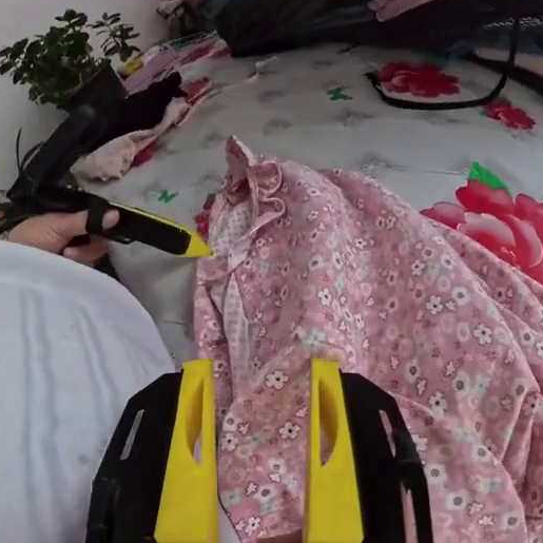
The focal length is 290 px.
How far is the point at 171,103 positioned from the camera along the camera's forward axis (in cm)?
56.5

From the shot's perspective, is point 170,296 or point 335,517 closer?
point 335,517

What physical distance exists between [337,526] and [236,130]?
51.9 cm

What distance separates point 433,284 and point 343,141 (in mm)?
218

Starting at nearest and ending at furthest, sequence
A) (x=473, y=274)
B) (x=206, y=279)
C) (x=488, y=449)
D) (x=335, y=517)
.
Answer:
(x=335, y=517) → (x=488, y=449) → (x=473, y=274) → (x=206, y=279)

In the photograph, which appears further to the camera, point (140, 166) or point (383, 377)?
point (140, 166)

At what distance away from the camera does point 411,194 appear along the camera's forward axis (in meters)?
0.286

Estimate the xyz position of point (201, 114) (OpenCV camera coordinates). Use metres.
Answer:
(-0.127, -0.319, 0.558)

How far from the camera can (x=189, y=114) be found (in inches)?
22.62

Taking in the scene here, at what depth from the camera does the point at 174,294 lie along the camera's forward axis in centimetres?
31.4

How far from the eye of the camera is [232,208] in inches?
14.20

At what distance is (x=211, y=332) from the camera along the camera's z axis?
0.268m

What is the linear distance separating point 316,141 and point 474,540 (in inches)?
16.87

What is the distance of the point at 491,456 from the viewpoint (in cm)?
14.7

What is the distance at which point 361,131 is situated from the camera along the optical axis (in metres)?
0.353

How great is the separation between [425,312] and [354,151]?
214 mm

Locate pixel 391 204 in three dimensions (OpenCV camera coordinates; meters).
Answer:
(0.113, -0.069, 0.277)

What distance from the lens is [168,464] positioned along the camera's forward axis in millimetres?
61

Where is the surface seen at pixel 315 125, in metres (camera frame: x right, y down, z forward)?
(0.060, -0.199, 0.389)

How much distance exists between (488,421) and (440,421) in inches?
1.46

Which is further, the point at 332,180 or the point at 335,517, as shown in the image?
the point at 332,180

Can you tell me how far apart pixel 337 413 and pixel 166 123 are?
0.626m

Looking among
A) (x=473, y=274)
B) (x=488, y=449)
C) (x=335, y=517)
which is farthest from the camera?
(x=473, y=274)
